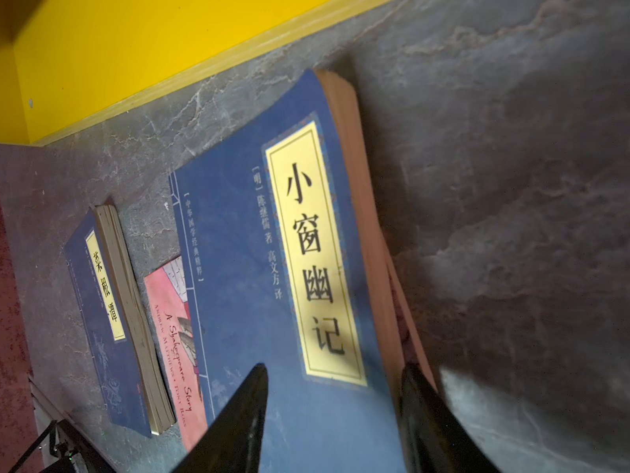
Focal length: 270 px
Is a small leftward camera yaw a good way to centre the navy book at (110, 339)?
yes
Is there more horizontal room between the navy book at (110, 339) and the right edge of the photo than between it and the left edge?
yes
